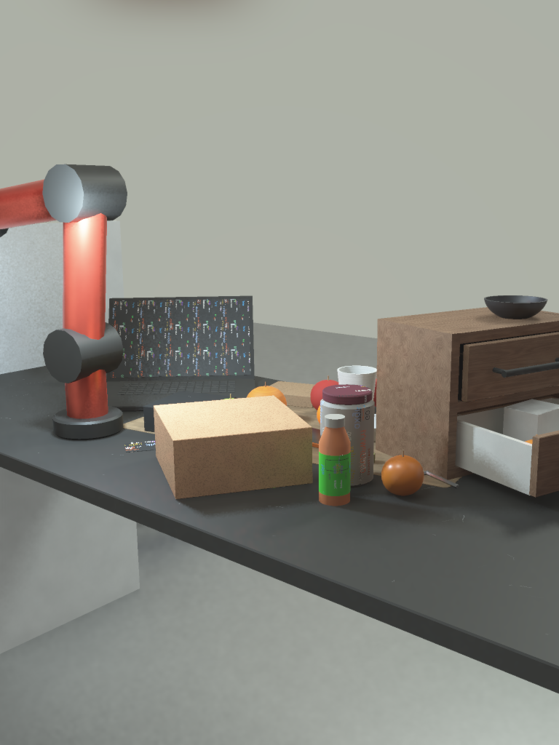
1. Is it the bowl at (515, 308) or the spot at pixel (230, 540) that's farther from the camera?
The bowl at (515, 308).
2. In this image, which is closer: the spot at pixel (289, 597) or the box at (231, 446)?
The box at (231, 446).
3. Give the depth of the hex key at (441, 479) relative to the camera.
~1.24m.
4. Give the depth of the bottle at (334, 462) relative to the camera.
~1.14m.
